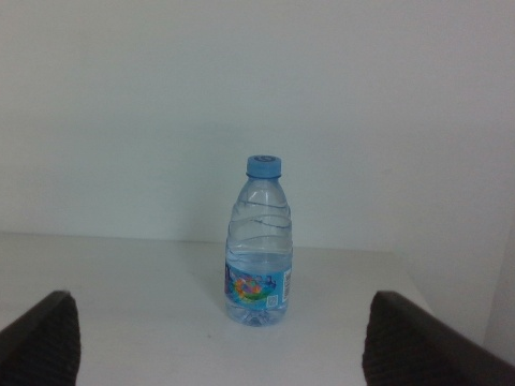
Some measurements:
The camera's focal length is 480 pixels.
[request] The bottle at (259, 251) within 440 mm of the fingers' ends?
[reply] yes
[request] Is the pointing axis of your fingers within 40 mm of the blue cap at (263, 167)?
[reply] no
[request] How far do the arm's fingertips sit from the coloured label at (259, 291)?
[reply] 355 mm
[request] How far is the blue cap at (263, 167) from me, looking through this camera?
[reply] 439 mm
